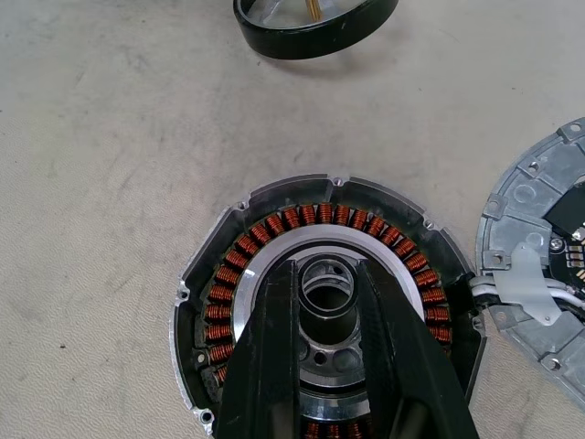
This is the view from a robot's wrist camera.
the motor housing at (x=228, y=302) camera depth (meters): 0.114
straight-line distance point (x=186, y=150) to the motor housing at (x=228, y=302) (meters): 0.081
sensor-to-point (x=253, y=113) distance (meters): 0.174
